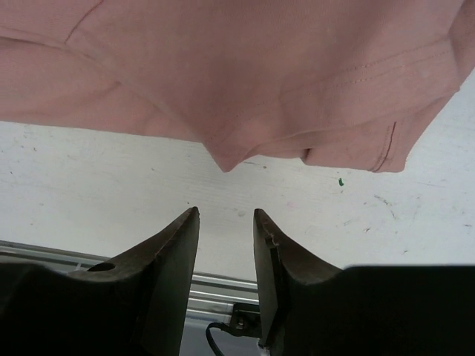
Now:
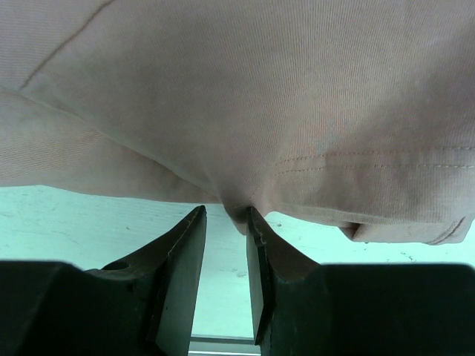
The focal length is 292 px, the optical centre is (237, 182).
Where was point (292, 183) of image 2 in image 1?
[259, 123]
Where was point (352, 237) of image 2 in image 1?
[305, 162]
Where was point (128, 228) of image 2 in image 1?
[152, 169]
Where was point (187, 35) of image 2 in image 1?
[174, 20]
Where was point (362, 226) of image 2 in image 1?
[311, 150]
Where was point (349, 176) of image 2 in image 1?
[292, 110]
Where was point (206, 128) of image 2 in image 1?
[194, 83]
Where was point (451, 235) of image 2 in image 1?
[387, 159]
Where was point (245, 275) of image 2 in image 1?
[245, 216]
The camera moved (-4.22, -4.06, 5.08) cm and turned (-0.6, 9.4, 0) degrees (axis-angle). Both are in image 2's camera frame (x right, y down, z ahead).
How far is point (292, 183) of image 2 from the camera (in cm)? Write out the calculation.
Same point in image 1: (259, 123)
Lens distortion: small
Without the rotation = (259, 123) rotated by (0.6, -9.4, 0) degrees = (211, 120)
Shift in x = 211 - 292 = -81 px
Pixels from centre = 211 - 237 = -26 px
Depth = (focal length · move right - pixels from centre · move ahead) / shift = (292 · (-4.22) - (-26) · 5.08) / (-81) = (-1232.24 - (-132.08)) / (-81) = -1100.16 / (-81) = 13.6 cm
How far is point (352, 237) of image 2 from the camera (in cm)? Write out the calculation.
Same point in image 1: (305, 162)
Lens distortion: small
Without the rotation = (305, 162) rotated by (0.6, -9.4, 0) degrees = (256, 159)
Shift in x = 256 - 352 = -96 px
Pixels from centre = 256 - 237 = 19 px
Depth = (focal length · move right - pixels from centre · move ahead) / shift = (292 · (-4.22) - 19 · 5.08) / (-96) = (-1232.24 - 96.52) / (-96) = -1328.76 / (-96) = 13.8 cm
